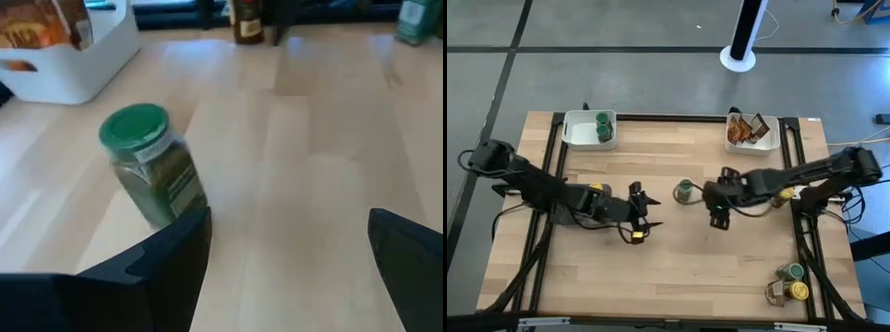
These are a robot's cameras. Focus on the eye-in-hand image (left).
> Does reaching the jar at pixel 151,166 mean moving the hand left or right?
left
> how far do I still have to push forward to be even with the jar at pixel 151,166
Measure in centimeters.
approximately 8.4 cm
